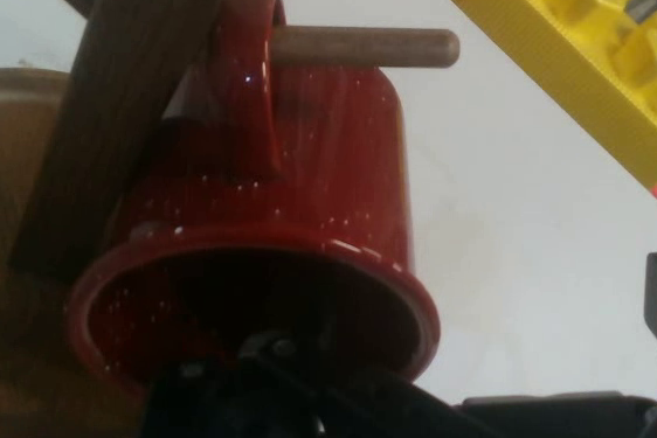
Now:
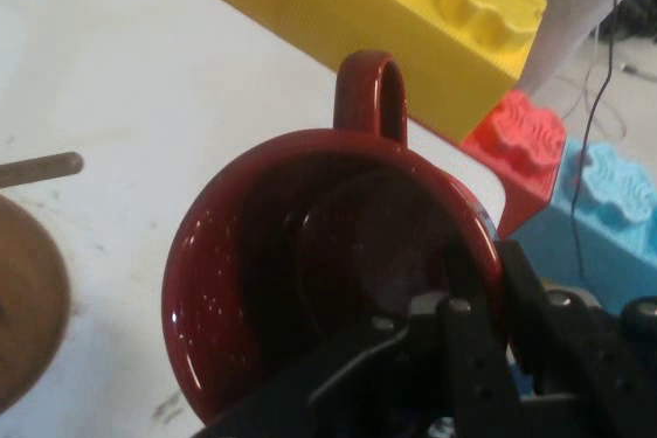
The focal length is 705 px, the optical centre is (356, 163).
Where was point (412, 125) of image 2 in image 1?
[629, 175]
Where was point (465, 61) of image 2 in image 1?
[634, 127]
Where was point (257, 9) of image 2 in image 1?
hidden
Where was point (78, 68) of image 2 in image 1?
hidden
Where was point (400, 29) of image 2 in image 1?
[565, 77]
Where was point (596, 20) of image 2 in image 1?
out of view
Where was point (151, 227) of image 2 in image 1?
hidden
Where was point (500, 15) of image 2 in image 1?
out of view
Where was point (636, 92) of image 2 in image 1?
out of view
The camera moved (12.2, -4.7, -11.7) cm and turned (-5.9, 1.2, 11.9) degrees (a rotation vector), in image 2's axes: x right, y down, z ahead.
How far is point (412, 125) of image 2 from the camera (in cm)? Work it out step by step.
In image 1: (629, 175)
Lens distortion: small
Without the rotation = (629, 175) rotated by (5.9, -1.2, -11.9) degrees = (603, 48)
Disparity in x = 603 - 412 = 191 px
Pixels from centre = 603 - 356 = 247 px
Depth = (focal length · move right - pixels from centre · move ahead) / disparity = (705 · 12.2 - 247 · (-11.7)) / 191 = (8601 - (-2889.9)) / 191 = 11490.9 / 191 = 60.2 cm
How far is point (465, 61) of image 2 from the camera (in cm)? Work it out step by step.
In image 1: (634, 127)
Lens distortion: small
Without the rotation = (634, 127) rotated by (5.9, -1.2, -11.9) degrees = (600, -1)
Disparity in x = 600 - 465 = 135 px
Pixels from centre = 600 - 356 = 244 px
Depth = (focal length · move right - pixels from centre · move ahead) / disparity = (705 · 12.2 - 244 · (-11.7)) / 135 = (8601 - (-2854.8)) / 135 = 11455.8 / 135 = 84.9 cm
